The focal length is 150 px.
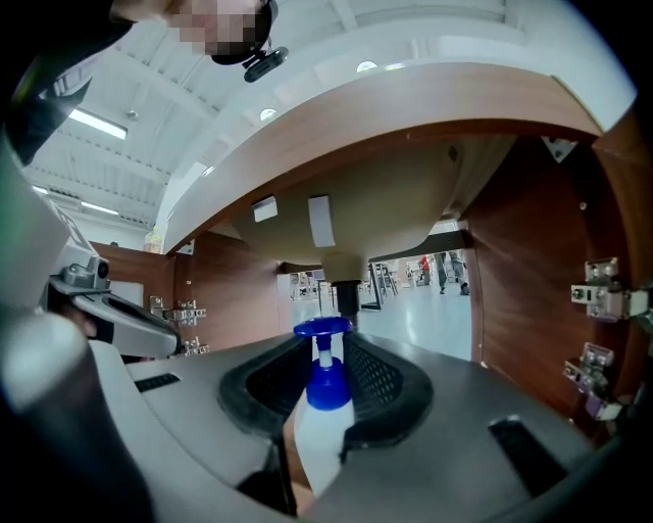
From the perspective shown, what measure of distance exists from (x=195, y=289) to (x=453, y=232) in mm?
614

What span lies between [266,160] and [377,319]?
4.863ft

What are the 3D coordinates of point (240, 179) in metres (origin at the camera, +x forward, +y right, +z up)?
(0.106, -0.070, 0.064)

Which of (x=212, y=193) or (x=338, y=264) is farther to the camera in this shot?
(x=338, y=264)

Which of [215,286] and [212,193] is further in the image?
[215,286]

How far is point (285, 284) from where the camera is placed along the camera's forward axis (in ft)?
1.73

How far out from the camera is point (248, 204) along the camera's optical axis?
111 mm

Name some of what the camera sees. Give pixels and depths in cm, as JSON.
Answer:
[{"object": "grey drain pipe", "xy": [345, 296], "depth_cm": 23.9}]

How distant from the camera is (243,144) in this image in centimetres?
11.9

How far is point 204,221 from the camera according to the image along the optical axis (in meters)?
0.12

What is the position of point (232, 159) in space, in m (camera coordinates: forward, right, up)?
(0.122, -0.094, 0.097)

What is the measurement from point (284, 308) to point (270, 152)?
0.48 meters

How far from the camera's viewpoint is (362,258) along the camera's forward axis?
22.6 cm

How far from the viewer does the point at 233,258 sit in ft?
1.17

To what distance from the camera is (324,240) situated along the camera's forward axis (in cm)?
18.9

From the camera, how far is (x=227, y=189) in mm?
113

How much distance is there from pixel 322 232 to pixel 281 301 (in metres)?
0.39

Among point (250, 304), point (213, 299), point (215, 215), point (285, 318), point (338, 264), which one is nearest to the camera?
point (215, 215)
